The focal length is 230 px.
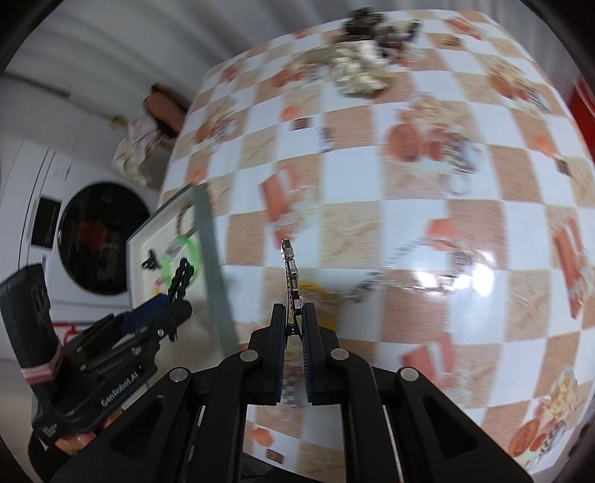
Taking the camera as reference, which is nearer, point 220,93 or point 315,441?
point 315,441

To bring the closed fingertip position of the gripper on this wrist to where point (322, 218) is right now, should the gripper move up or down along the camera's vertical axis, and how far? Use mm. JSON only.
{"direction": "up", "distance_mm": 73}

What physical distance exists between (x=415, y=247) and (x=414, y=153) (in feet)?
0.326

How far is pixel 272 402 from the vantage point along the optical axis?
0.065m

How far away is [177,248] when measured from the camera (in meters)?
0.319

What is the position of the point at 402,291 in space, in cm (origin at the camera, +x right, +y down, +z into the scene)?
(9.9, 3.3, 18.5)

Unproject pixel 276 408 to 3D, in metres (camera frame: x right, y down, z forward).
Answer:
(-0.017, 0.177, 0.218)

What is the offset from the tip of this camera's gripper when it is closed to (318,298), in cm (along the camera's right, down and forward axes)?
(2.6, 0.7, 9.1)

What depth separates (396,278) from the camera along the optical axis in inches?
7.44

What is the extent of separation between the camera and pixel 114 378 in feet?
0.274

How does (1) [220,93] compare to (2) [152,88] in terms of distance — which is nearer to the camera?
(1) [220,93]

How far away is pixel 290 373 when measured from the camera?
0.719 ft

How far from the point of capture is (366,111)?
227 millimetres

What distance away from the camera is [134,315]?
16.5 centimetres

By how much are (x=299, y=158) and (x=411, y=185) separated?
0.134 m

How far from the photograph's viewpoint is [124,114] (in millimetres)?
776

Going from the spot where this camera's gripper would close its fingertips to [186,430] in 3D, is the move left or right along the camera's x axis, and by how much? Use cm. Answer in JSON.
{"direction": "left", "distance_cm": 3.4}

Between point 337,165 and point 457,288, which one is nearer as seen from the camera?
point 457,288

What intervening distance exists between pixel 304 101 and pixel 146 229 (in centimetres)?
33.8

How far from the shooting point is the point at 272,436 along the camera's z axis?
0.697ft

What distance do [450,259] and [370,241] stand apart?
0.079 meters

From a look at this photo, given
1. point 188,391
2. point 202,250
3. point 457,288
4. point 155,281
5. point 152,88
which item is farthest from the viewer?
point 152,88

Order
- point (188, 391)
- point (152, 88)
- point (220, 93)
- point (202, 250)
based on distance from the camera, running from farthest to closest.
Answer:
1. point (152, 88)
2. point (220, 93)
3. point (202, 250)
4. point (188, 391)

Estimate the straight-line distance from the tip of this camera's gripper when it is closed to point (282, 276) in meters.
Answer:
0.115

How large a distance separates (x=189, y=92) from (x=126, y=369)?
95.4cm

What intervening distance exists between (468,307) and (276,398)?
0.599 ft

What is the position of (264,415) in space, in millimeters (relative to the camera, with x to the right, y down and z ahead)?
(-32, 193, 223)
